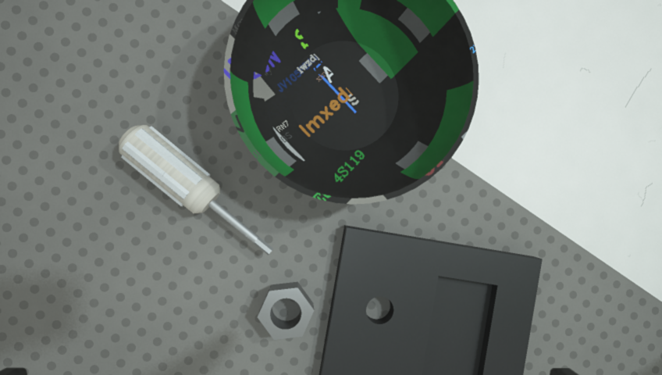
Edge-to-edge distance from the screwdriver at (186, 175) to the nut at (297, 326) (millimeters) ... 18
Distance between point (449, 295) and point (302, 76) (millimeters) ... 147
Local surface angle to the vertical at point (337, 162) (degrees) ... 48
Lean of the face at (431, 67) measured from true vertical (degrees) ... 39
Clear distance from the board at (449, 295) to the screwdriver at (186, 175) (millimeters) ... 36
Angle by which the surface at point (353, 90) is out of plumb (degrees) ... 90
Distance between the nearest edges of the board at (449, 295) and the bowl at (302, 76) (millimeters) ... 25
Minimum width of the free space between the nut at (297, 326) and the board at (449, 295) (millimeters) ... 10
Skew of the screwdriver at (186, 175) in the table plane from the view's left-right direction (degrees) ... 40
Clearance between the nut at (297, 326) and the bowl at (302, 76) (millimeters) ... 53
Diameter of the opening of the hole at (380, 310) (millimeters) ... 15
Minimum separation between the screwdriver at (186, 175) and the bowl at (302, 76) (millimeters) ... 32
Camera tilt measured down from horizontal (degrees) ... 85
